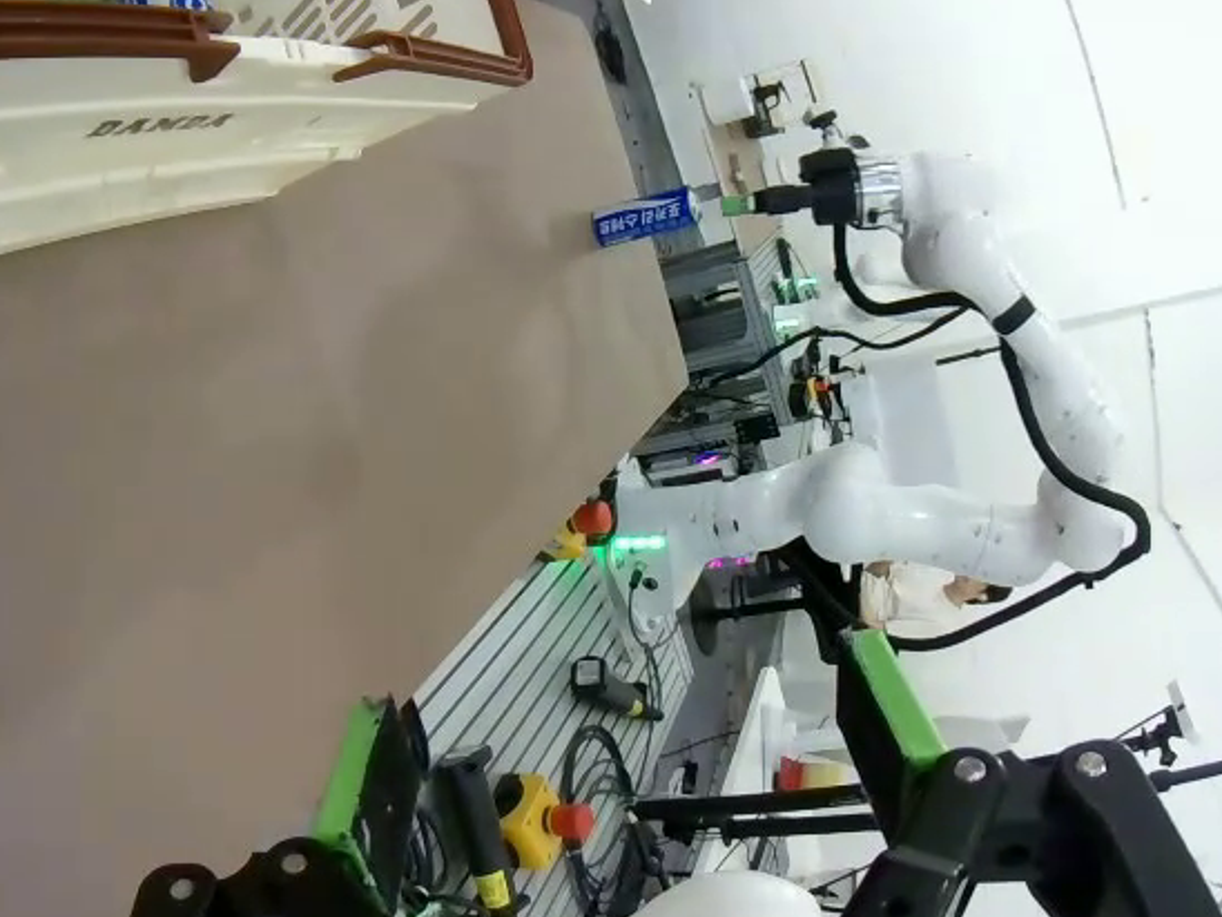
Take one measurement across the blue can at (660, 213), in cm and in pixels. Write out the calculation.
Physical size ≈ 13.8 cm
Opposite edges: (594, 232), (697, 203)
Size in pixels = √((697 - 594)² + (232 - 203)²) = 107 px
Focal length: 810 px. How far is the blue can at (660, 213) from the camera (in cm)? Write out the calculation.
Distance = focal length · physical size / size in pixels = 810 · 13.8 / 107 = 104.5 cm
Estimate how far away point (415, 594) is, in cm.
57.0
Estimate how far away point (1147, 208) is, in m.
3.39
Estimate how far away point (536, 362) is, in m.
0.80
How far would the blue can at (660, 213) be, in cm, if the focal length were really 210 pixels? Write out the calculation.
Distance = focal length · physical size / size in pixels = 210 · 13.8 / 107 = 27.1 cm
